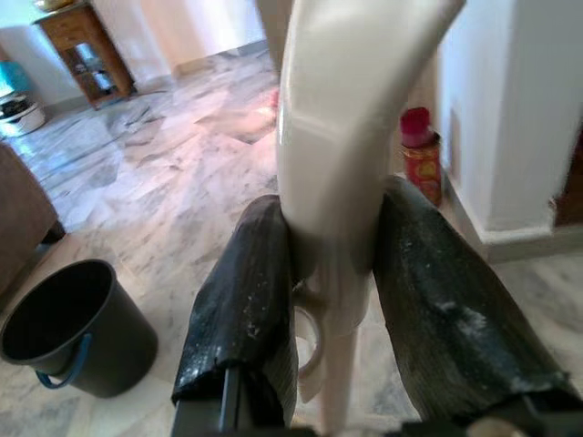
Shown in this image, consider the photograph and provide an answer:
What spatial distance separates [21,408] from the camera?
39.34 inches

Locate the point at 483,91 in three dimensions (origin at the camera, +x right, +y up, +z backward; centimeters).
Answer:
(39.5, 24.9, -76.0)

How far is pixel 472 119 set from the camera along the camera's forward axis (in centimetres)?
83.7

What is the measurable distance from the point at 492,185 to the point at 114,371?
959mm

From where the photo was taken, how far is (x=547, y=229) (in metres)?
0.856

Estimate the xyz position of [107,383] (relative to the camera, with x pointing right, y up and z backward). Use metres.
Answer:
(-0.437, -0.406, -0.872)

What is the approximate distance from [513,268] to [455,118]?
0.401 meters

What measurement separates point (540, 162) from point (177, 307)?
39.63 inches

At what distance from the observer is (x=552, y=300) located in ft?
2.712

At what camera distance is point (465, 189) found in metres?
0.966

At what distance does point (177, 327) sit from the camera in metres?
1.054

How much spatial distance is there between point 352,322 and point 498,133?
0.768 m

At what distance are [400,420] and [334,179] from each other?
81.4 centimetres

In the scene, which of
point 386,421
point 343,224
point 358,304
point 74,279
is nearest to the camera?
point 343,224

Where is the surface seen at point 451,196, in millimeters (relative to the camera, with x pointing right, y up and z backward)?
(464, 47, -1072)

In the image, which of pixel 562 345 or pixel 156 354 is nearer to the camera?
pixel 562 345

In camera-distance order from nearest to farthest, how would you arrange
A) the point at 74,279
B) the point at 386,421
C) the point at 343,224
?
the point at 343,224, the point at 386,421, the point at 74,279

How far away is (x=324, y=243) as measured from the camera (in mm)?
75

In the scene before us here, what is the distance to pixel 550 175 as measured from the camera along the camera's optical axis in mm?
778

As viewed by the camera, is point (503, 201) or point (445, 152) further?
point (445, 152)

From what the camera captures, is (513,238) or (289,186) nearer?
(289,186)

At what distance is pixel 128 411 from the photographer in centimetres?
89.8

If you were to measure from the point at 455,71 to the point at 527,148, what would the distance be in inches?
10.62
